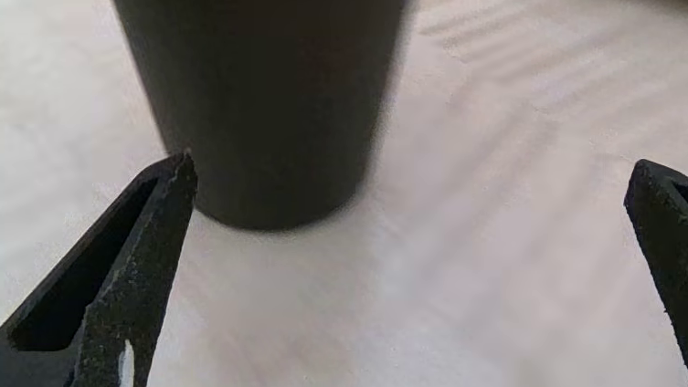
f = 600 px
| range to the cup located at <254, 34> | 116mm. |
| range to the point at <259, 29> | 116mm. |
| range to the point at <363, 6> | 119mm. |
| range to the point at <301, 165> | 149mm. |
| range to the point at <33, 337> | 82mm. |
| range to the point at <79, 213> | 165mm. |
